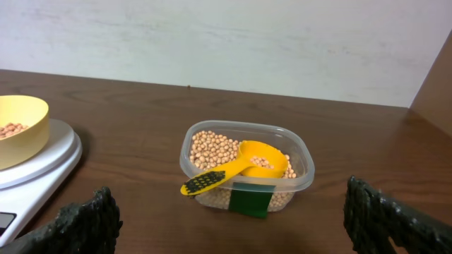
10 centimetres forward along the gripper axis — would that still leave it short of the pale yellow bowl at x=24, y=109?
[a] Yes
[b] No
a
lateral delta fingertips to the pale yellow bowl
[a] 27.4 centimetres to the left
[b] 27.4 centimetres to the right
a
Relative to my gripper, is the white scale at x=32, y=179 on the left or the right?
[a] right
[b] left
b
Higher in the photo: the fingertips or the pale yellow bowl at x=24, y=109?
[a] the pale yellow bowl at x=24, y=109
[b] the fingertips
a
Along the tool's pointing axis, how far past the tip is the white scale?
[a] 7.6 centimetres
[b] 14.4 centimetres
b
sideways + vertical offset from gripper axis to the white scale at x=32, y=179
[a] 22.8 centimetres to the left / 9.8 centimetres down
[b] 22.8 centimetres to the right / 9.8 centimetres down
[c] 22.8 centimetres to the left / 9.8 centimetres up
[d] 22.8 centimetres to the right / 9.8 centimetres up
a
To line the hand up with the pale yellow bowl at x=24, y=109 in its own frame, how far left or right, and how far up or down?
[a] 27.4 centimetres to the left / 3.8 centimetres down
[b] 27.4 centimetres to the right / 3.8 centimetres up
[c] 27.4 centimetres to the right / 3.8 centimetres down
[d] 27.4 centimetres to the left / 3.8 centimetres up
a
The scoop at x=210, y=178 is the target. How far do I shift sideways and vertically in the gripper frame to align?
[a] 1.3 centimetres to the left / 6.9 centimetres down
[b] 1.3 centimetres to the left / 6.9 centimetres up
a
